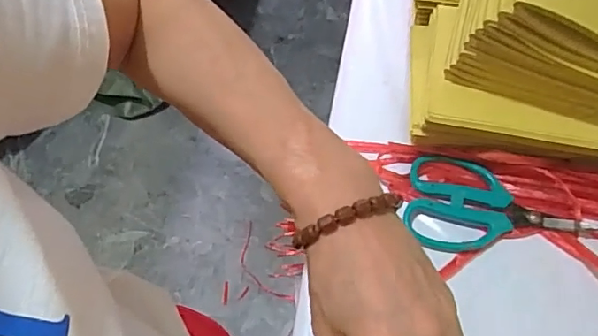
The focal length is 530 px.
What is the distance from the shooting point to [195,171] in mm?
1521

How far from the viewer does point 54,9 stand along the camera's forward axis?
0.22 metres

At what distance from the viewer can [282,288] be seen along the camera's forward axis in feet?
4.34

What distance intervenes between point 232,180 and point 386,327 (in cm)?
128.8

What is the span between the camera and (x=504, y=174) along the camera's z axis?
1.484 feet

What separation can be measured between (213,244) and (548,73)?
3.708 feet

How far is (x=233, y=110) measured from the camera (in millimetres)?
284

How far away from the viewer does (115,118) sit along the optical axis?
1.60 meters

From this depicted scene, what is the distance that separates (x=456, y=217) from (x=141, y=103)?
1324mm

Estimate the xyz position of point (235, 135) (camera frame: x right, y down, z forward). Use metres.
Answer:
(-0.034, -0.017, 0.284)

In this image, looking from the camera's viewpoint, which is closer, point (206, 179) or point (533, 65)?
point (533, 65)

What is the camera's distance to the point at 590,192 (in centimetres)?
43.7

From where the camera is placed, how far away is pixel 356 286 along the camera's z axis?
246mm

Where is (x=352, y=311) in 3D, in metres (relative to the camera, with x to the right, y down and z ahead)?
(0.024, 0.065, 0.243)

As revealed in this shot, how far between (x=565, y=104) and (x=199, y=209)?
3.827 feet

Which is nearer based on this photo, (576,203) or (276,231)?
(576,203)

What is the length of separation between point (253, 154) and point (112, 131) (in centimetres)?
144.2

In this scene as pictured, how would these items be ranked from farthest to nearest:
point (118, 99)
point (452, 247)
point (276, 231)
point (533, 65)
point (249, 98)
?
point (118, 99)
point (276, 231)
point (452, 247)
point (533, 65)
point (249, 98)

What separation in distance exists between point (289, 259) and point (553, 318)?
3.248 ft

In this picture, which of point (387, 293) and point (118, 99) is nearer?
point (387, 293)

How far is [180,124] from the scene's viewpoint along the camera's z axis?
1.57 m

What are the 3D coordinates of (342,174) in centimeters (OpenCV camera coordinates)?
(2.3, 0.3, 27.5)

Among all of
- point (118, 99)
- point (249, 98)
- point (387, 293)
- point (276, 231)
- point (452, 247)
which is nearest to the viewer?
point (387, 293)
